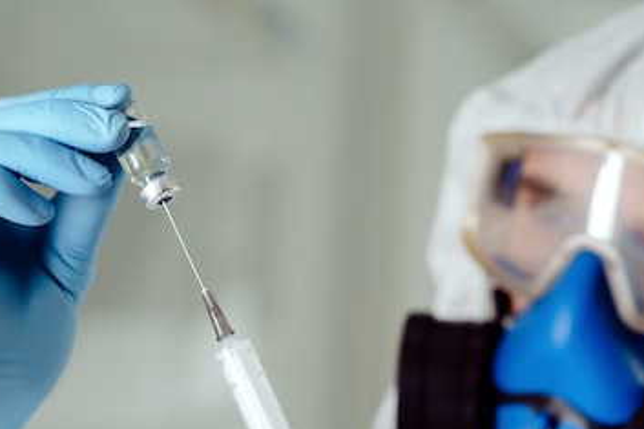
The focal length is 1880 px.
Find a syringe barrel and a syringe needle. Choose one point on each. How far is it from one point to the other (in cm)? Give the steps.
Syringe barrel: at (261, 411), depth ≈ 69.8 cm
Syringe needle: at (205, 291), depth ≈ 71.3 cm
Difference in the image plane ≈ 5.0 cm
Depth difference = 71.3 − 69.8 = 1.5 cm
Straight-line distance = √(difference in the image plane² + depth difference²) = √(5.0² + 1.5²) = 5.2 cm
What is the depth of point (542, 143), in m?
0.987
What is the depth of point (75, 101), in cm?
71.0
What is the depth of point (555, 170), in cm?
98.2
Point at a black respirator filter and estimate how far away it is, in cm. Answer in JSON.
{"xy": [446, 400], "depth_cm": 93.6}
